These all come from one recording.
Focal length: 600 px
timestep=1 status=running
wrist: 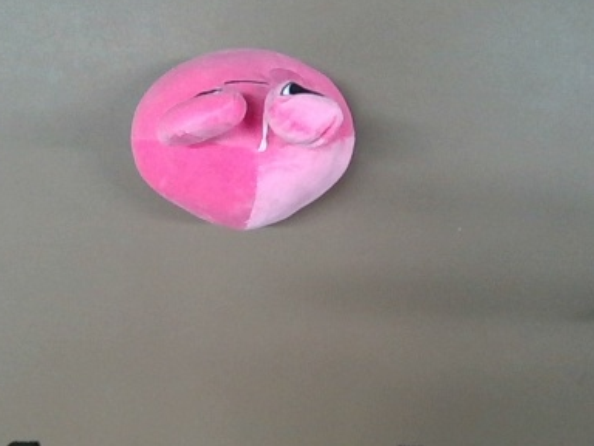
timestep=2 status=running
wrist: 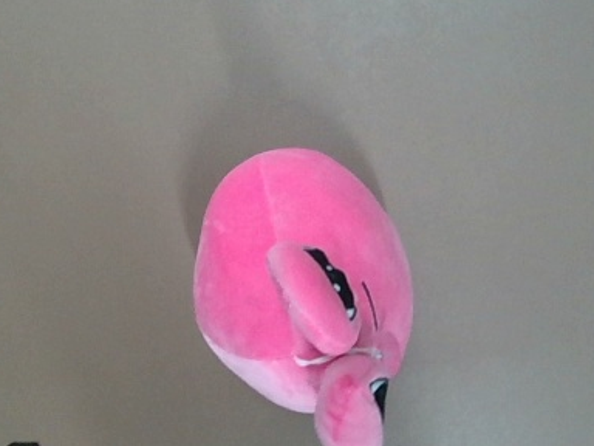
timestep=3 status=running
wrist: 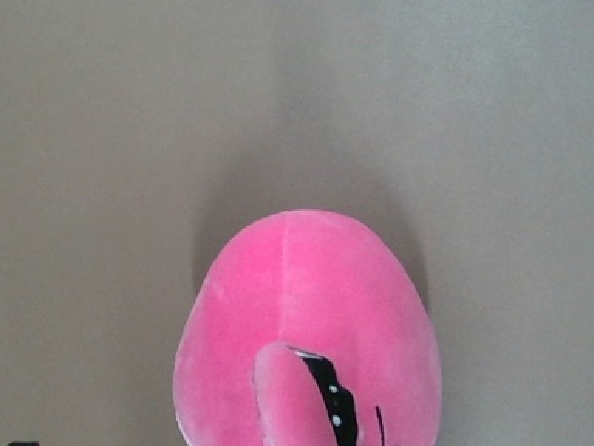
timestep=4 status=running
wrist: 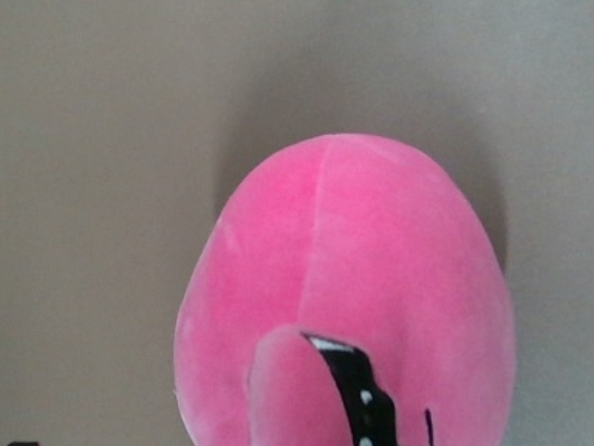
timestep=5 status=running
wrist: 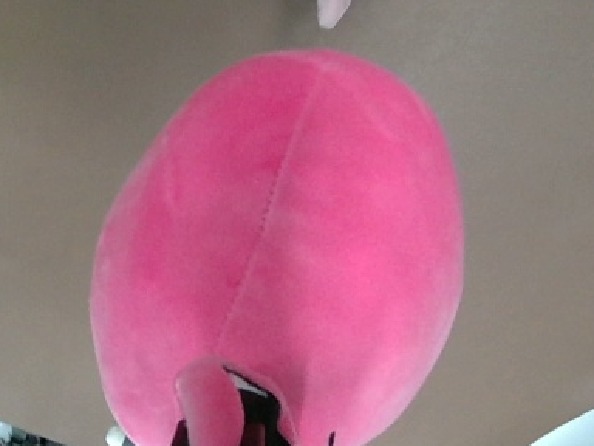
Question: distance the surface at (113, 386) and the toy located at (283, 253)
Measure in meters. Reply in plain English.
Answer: I'd say 0.077 m.

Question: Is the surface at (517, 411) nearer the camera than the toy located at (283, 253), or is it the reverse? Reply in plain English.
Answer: The toy located at (283, 253), I think.

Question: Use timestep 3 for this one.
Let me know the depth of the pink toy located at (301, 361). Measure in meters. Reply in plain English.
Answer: About 0.231 m from the camera.

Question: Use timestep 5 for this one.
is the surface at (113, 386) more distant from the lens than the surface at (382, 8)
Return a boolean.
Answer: False

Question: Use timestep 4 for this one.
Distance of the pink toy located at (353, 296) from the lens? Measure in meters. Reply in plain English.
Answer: Maybe 0.201 m.

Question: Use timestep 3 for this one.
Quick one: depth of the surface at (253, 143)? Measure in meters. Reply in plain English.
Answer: About 0.393 m from the camera.

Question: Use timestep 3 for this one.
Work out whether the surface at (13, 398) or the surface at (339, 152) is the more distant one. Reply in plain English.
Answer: The surface at (13, 398) is further away.

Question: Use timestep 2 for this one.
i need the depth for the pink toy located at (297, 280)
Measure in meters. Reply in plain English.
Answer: I'd estimate 0.293 m.

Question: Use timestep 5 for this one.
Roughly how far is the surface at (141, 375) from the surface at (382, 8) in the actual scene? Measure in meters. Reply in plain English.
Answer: That's roughly 0.412 m.

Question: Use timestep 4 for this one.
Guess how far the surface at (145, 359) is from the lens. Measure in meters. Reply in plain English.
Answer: Looks like 0.382 m.

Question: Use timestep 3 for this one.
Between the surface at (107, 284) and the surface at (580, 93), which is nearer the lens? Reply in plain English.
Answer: Looks like the surface at (580, 93).

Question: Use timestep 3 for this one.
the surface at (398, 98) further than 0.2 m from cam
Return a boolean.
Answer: True

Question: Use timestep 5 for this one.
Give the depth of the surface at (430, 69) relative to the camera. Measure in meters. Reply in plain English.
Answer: The depth is 0.536 m.

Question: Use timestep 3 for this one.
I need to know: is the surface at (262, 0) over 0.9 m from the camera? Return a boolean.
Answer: False

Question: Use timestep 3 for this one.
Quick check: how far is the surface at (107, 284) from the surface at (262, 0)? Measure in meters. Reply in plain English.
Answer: Estimated: 0.221 m.

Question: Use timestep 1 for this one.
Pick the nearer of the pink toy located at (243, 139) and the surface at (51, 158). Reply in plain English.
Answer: The pink toy located at (243, 139) is nearer the lens.

